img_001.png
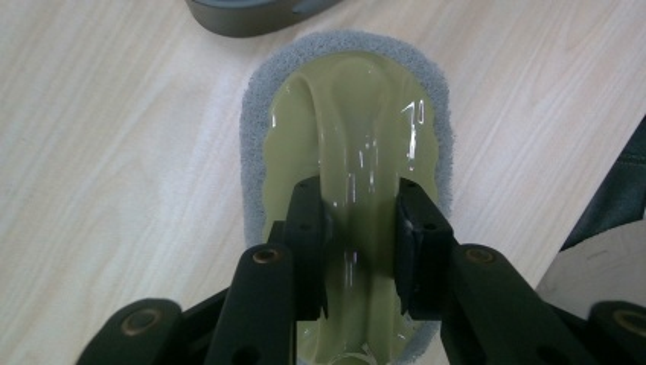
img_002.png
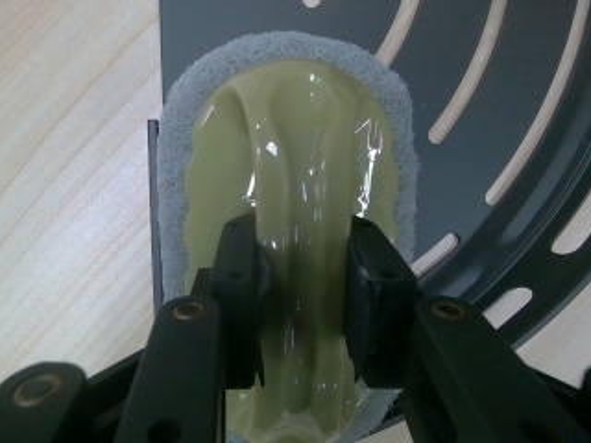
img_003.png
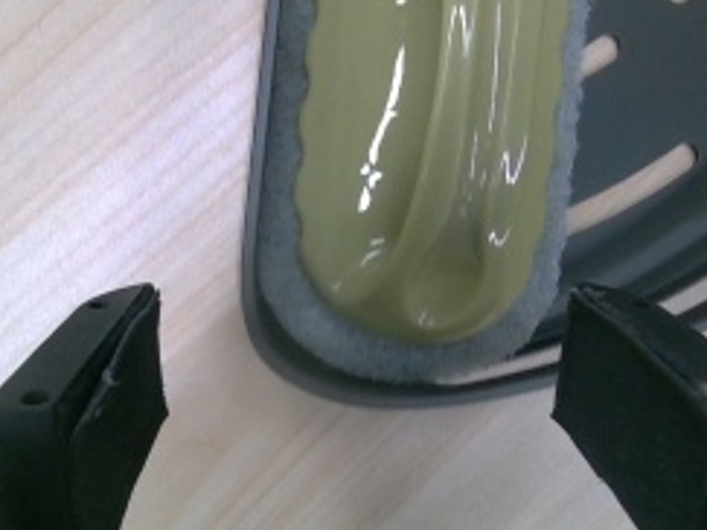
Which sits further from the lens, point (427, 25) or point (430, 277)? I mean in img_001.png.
point (427, 25)

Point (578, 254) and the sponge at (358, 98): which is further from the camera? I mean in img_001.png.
point (578, 254)

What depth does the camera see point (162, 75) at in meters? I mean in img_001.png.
0.176 m

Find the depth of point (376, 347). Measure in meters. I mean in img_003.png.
0.155 m

